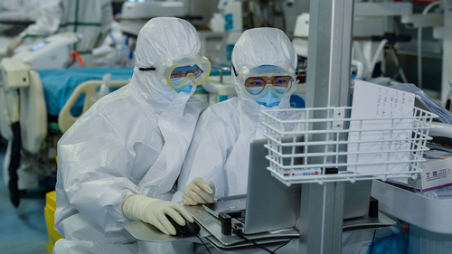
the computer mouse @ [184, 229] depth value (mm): 1926
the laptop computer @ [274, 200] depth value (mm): 1901
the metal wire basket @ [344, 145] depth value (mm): 1818
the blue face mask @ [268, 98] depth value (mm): 2515
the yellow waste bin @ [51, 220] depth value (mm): 3178
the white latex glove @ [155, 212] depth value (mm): 2010
